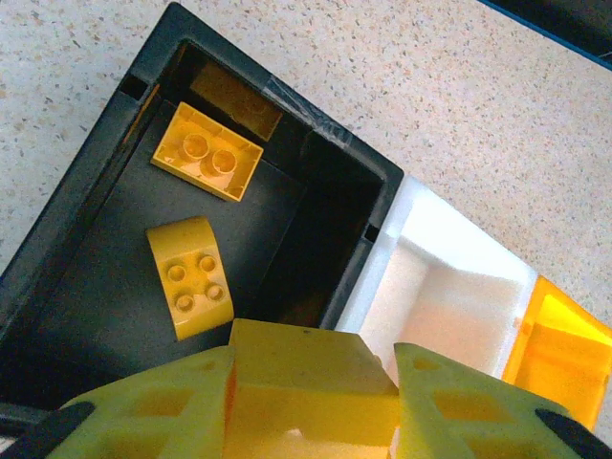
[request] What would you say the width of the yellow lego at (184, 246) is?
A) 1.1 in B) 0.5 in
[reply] A
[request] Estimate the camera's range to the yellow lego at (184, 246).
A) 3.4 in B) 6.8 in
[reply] B
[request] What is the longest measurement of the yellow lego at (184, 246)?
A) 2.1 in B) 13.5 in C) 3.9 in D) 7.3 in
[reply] A
